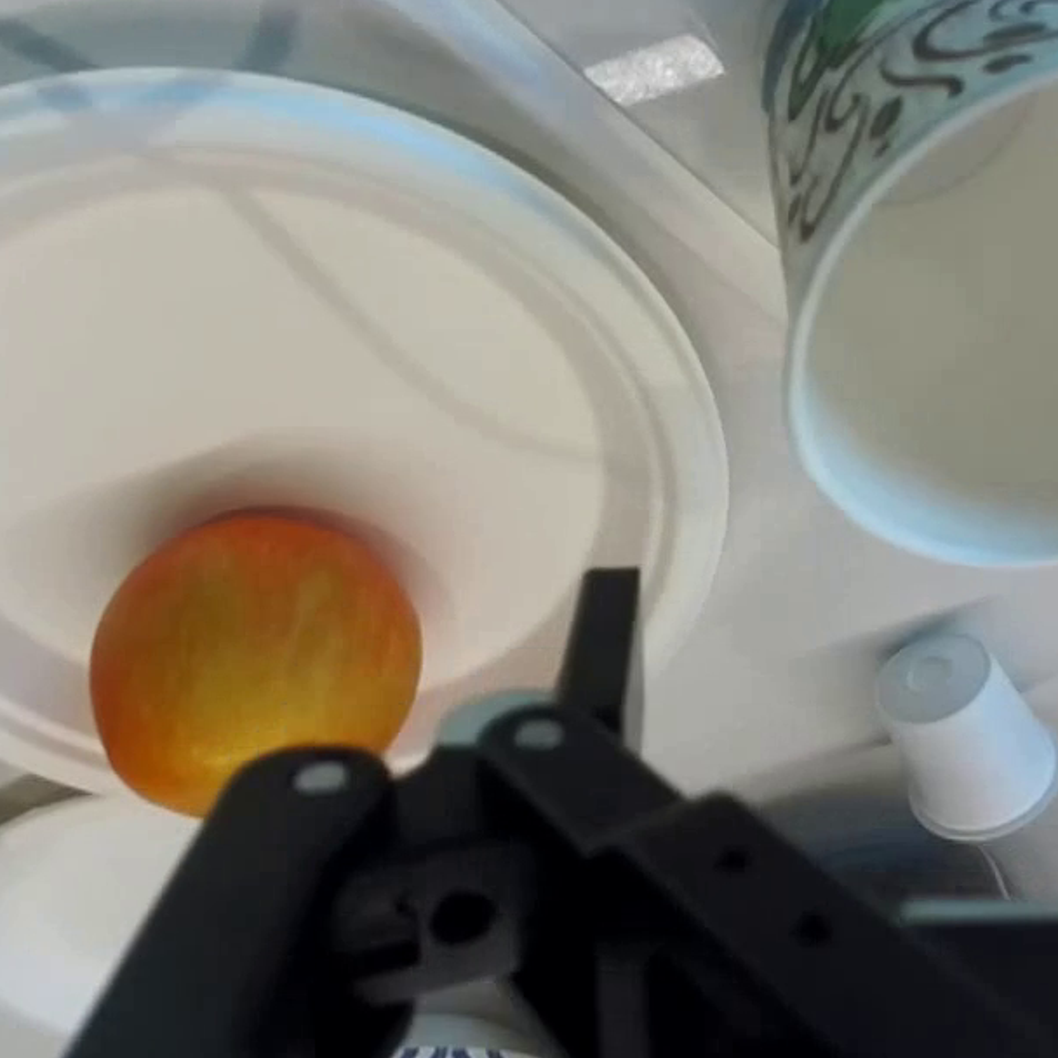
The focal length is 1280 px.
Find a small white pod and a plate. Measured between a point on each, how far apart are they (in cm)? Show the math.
Small white pod: at (975, 738), depth ≈ 36.6 cm
Plate: at (28, 312), depth ≈ 27.8 cm
Gap in the image plane ≈ 25.0 cm
Depth gap = 36.6 − 27.8 = 8.8 cm
Distance = √(gap in the image plane² + depth gap²) = √(25.0² + 8.8²) = 26.5 cm
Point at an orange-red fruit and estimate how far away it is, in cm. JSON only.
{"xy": [256, 660], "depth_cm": 28.8}
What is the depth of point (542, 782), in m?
0.111
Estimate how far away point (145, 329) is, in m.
0.284
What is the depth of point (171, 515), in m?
0.318
